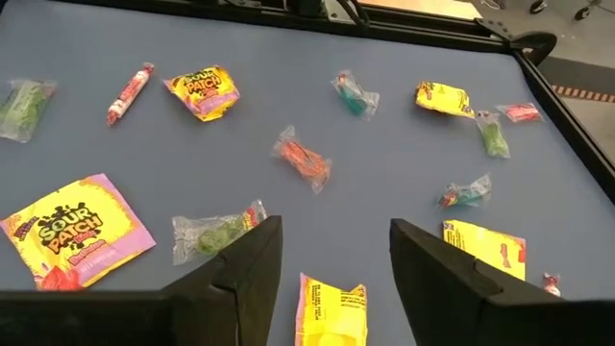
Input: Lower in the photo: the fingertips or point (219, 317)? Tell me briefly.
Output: In the photo, point (219, 317) appears lower than the fingertips.
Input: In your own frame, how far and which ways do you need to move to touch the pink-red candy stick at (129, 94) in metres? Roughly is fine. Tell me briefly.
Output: Head 0.20 meters to the left, 0.02 meters up and 0.23 meters forward.
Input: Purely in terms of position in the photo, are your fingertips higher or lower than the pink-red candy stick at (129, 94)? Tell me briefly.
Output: The fingertips are lower in the photo.
